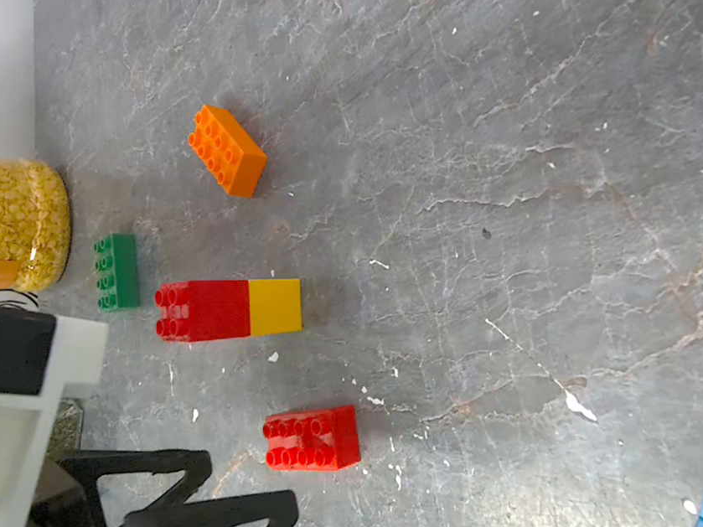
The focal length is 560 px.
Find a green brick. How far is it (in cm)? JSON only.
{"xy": [113, 250], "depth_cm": 50.2}
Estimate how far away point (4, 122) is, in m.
0.697
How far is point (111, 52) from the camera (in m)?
0.539
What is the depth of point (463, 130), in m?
0.284
